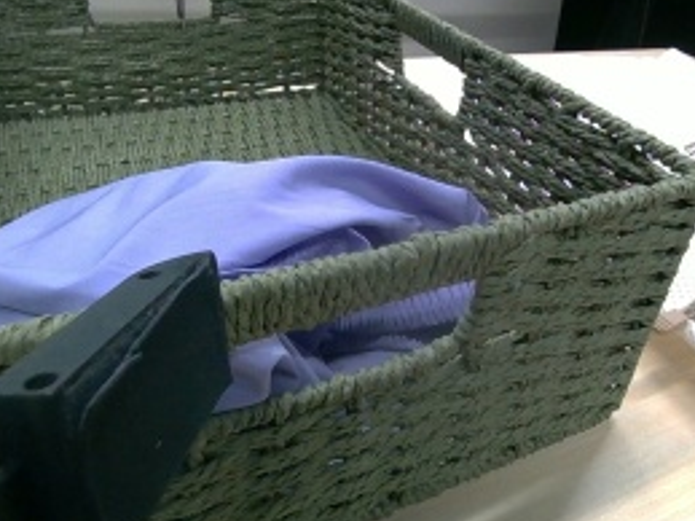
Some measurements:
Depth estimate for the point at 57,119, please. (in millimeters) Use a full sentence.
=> The distance from the camera to the point at 57,119 is 437mm.
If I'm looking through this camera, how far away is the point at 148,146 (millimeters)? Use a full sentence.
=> From the viewpoint of this photo, the point at 148,146 is 415mm away.
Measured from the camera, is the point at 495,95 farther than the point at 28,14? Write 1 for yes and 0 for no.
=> 0
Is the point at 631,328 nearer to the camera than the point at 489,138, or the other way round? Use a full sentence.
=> Comparing how far the point at 489,138 and the point at 631,328 are from the camera, the nearer is the point at 631,328.
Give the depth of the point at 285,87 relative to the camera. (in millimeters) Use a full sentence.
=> The depth of the point at 285,87 is 481mm.
